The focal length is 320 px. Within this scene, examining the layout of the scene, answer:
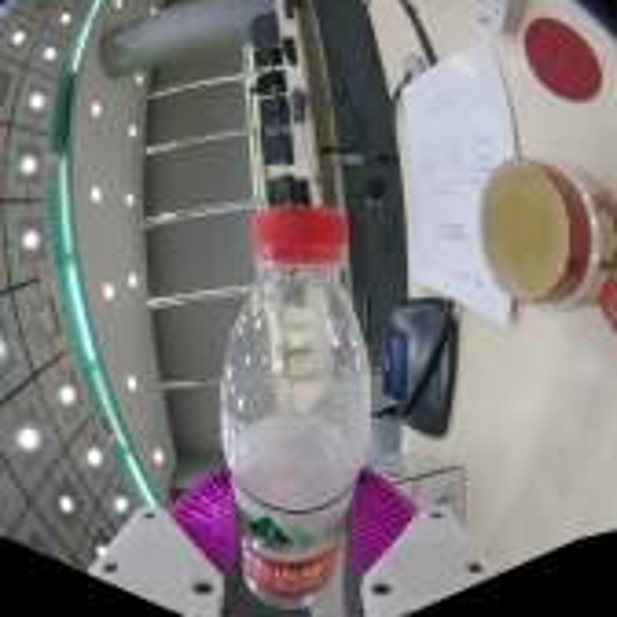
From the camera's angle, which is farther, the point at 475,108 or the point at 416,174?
the point at 416,174

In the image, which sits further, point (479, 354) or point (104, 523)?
point (104, 523)

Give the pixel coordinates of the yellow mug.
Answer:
(563, 233)

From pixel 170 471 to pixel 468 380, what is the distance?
525.2 centimetres

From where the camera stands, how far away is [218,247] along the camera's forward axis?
4845 millimetres

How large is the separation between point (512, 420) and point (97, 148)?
173.85 inches

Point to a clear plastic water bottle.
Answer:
[295,391]

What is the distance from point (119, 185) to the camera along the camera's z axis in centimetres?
365.1

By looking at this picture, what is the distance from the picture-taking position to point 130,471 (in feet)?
9.973

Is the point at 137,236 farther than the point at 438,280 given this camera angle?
Yes

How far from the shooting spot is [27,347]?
1.770 metres

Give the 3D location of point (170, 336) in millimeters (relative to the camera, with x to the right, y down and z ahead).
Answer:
(-2207, 409, 4814)

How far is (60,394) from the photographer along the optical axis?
2139 millimetres

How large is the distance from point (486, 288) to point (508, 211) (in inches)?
6.42

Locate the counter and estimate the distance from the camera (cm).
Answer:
[538,420], 22.2 cm

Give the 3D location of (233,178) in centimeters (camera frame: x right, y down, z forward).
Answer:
(-118.9, -213.8, 480.9)

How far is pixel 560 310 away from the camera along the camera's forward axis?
142 mm

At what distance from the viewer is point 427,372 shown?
1.351 ft

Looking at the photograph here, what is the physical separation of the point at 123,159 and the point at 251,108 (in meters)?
2.367

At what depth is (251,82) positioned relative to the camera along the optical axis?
468.6cm
